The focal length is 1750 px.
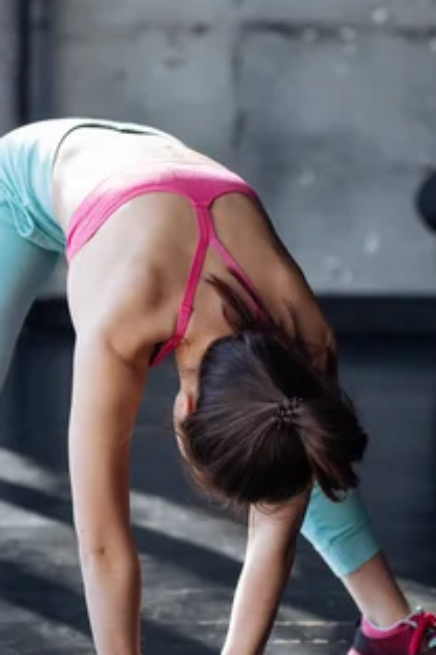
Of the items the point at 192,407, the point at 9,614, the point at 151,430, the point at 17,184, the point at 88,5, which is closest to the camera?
the point at 192,407

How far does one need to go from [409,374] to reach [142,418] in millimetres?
1319

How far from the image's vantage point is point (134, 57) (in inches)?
281

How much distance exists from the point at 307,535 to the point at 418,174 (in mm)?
4594

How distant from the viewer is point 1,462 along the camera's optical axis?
451 centimetres

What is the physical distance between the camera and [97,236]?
2.13 meters

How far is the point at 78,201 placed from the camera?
2.26m

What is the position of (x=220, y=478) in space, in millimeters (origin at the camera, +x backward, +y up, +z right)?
(-2012, -174, 2)

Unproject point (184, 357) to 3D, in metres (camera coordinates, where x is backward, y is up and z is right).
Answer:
(-2.09, -0.04, -0.04)

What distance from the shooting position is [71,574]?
345 cm

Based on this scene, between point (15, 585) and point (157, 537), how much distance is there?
51 centimetres

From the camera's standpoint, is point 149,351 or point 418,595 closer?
point 149,351

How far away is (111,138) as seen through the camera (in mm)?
2378

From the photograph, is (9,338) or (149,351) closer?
(149,351)

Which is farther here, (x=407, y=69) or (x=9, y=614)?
(x=407, y=69)

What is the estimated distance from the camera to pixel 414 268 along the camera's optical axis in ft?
23.9

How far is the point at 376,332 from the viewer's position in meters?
7.24

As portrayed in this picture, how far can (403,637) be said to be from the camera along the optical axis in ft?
9.23

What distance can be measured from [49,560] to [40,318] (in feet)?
11.9

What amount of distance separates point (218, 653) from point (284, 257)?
1013mm

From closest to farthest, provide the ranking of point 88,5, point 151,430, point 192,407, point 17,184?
point 192,407
point 17,184
point 151,430
point 88,5

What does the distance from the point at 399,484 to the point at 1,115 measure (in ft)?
10.6

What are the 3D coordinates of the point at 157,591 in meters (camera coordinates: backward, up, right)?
(-3.35, -0.51, -0.12)
